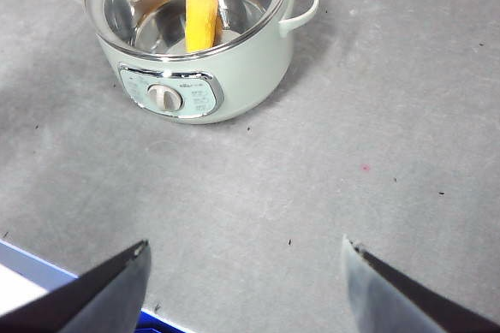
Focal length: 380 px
**Do we move right or left to line up with the corn at pixel 200,15? Answer in a sentence.**
I'm going with left.

**Should you shift left or right to be lined up with the pot at pixel 195,67? Tell me briefly.**
From what I can see, left.

**After a 670mm push forward along its pointing axis, is the end effector still shy of the pot at pixel 195,67?**
Nope.

